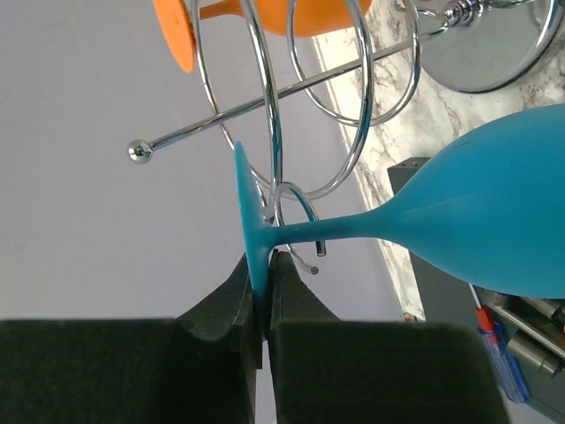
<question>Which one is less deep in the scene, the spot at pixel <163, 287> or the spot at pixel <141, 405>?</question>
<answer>The spot at pixel <141, 405>.</answer>
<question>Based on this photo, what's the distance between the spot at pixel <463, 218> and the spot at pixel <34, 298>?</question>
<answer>49.8 cm.</answer>
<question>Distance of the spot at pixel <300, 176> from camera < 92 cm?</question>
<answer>Yes.</answer>
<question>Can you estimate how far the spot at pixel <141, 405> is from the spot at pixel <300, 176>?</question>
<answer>53.6 cm.</answer>
